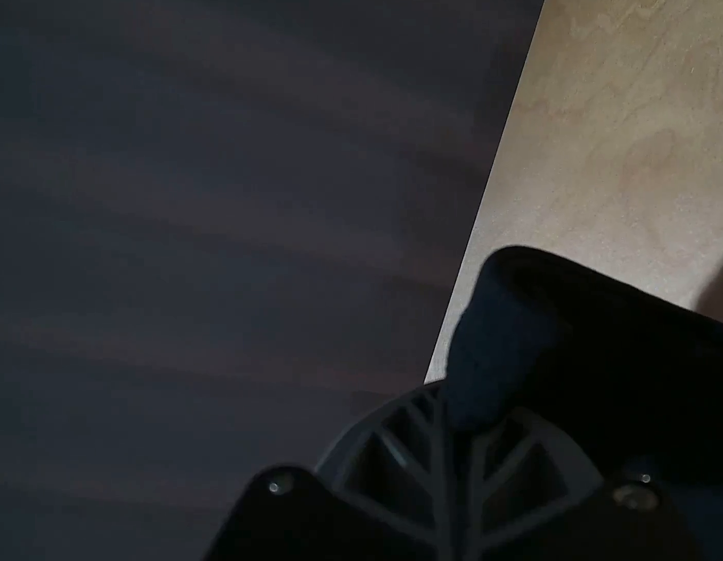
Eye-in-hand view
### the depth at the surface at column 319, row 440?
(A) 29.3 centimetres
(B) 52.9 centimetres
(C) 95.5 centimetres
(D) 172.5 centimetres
C

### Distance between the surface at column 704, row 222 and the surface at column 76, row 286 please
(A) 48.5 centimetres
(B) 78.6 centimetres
B

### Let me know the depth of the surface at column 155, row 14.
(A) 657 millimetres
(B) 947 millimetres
A

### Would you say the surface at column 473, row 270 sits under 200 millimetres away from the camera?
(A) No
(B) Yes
A

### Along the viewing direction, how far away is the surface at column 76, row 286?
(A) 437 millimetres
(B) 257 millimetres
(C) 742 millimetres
C

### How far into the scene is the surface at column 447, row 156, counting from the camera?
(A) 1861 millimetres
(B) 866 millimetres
B

